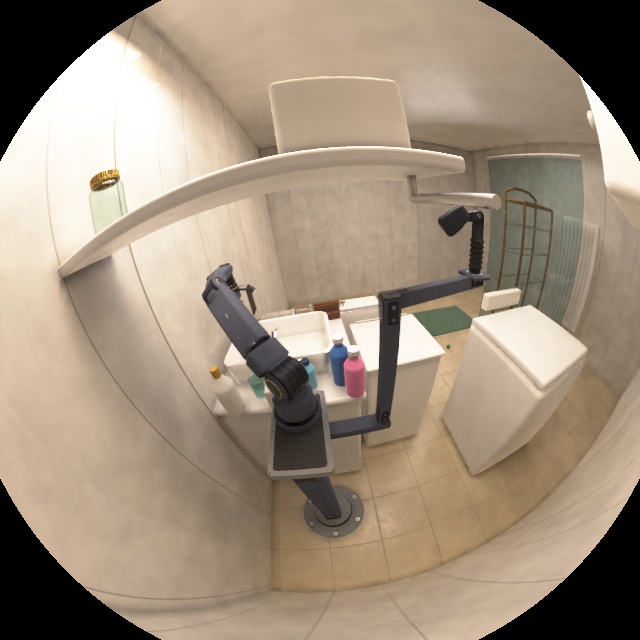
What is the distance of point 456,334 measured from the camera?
2.246m

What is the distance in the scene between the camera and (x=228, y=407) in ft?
2.316

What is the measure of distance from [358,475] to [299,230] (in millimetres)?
3067

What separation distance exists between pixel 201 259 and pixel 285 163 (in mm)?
863

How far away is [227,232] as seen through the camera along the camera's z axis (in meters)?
1.223

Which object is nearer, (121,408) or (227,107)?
(121,408)

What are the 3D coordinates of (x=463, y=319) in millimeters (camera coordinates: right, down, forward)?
(1937, -7, 2460)

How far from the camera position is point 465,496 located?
0.799m

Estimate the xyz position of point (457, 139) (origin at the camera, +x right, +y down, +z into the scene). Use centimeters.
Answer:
(208.9, -274.2, 195.6)

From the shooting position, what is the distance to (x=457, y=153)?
2.402 meters

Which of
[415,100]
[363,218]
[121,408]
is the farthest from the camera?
[363,218]

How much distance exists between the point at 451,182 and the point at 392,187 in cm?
119.1

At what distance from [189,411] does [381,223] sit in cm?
335.6

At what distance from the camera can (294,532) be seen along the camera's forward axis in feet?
2.712

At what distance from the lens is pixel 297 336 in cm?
115.8

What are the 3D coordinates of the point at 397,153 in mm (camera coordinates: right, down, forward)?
(89, -191, 184)

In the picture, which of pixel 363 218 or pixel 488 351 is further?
pixel 363 218

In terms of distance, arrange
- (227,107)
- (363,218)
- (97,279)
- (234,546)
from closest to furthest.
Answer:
(97,279)
(234,546)
(227,107)
(363,218)

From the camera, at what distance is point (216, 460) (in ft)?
2.181

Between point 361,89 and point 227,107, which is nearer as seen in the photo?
point 361,89

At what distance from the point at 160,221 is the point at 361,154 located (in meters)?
0.309

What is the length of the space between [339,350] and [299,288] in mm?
2825

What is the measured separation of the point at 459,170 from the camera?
0.630 feet
